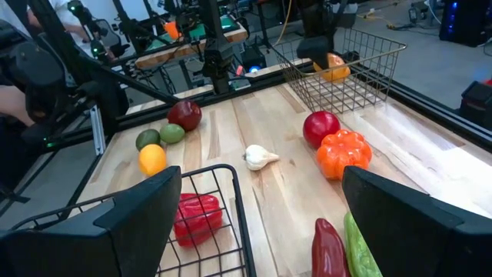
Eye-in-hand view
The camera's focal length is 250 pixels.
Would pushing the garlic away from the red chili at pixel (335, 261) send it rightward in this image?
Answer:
no
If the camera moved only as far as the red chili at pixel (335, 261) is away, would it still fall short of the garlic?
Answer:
yes
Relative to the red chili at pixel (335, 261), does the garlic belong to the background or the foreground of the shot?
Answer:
the background
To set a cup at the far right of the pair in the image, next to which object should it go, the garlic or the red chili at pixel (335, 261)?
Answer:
the red chili
